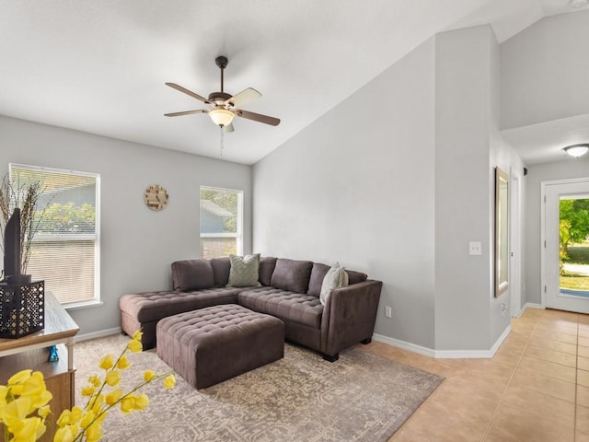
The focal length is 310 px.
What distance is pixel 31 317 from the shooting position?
4.98ft

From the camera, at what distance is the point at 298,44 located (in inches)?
115

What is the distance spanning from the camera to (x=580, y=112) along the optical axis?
297cm

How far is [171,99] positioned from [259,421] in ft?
10.3

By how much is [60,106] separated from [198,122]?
4.58 feet

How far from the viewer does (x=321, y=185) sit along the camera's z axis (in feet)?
14.4

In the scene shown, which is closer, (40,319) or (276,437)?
(40,319)

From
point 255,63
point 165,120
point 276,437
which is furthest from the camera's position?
point 165,120

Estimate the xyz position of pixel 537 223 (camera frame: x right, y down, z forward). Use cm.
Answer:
(393, 4, 495)

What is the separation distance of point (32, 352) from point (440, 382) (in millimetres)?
2974

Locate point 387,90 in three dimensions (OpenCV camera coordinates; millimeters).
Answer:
(1096, -1528, 3584)

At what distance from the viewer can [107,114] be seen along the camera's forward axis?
341cm

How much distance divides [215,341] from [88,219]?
2.42m

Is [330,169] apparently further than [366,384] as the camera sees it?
Yes

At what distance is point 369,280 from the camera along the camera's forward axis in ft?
12.0

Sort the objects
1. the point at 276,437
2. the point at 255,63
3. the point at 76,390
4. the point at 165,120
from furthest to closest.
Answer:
the point at 165,120 → the point at 255,63 → the point at 76,390 → the point at 276,437

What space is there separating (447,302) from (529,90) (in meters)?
2.44

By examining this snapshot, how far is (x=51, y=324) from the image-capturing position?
1632mm

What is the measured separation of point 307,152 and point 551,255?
13.7 ft

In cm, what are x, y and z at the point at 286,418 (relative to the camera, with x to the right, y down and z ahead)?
(-5, 139, 215)

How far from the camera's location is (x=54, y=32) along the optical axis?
2.31 m

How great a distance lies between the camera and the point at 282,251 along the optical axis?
5.02 metres

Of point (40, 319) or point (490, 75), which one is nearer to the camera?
point (40, 319)
